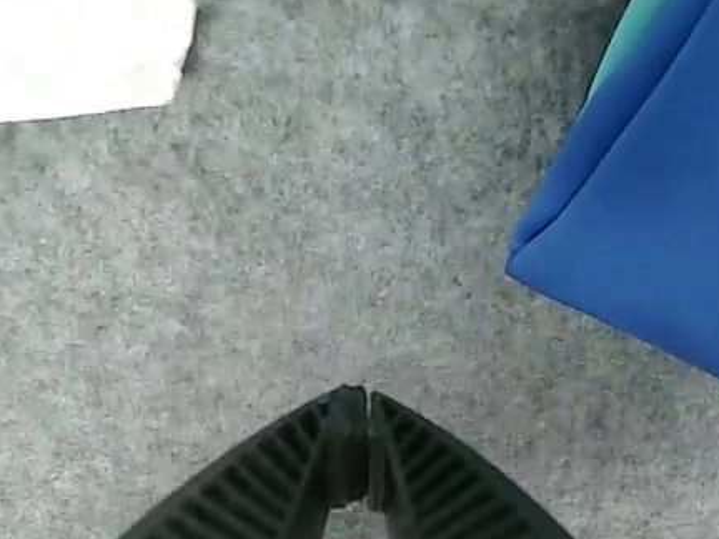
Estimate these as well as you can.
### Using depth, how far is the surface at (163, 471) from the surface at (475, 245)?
0.130 m or so.

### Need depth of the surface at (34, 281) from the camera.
It's about 0.240 m away.

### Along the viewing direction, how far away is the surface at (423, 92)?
0.213 m from the camera.

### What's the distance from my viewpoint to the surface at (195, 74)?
The surface at (195, 74) sits about 0.216 m away.

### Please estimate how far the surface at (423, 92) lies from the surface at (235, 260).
Straight line: 0.076 m.

